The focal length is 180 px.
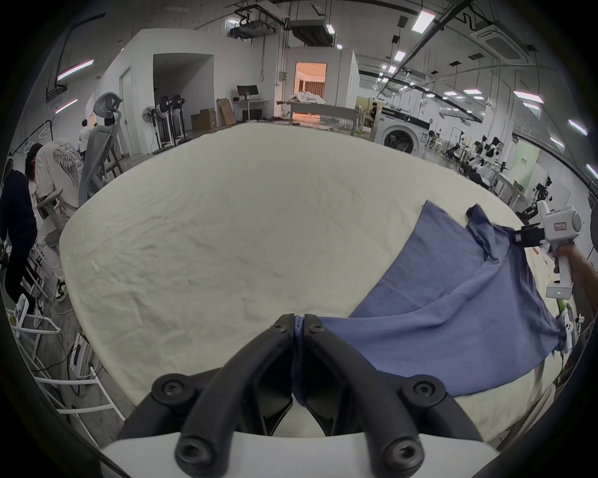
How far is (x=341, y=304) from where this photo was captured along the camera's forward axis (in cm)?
17.0

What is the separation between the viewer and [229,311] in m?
0.152

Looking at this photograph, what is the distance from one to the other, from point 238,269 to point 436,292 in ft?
0.823

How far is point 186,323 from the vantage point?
0.439 feet

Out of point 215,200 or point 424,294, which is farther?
point 215,200

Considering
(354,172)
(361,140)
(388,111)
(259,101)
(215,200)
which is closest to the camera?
(215,200)

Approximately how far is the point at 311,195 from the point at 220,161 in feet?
0.945

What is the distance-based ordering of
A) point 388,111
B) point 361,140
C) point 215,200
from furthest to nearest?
point 388,111 > point 361,140 > point 215,200

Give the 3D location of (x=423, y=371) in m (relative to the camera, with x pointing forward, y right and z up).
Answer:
(0.091, 0.099, -0.106)

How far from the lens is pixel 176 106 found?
2370mm

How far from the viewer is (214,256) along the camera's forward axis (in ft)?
0.639

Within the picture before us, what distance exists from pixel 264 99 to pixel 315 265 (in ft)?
22.620

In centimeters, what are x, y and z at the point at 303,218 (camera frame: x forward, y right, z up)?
(26.4, 0.6, 3.1)

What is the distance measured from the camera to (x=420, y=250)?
0.237m

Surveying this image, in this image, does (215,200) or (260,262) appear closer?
(260,262)

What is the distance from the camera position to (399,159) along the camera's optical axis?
64.7 cm

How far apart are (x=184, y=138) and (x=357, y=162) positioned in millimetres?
4257

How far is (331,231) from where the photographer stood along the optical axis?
249mm

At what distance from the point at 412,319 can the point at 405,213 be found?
256 millimetres

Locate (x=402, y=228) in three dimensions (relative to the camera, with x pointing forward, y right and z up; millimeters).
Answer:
(276, 181, 20)

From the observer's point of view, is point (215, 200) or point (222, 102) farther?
point (222, 102)

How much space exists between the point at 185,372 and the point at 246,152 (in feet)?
1.798

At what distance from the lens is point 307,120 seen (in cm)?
524.7
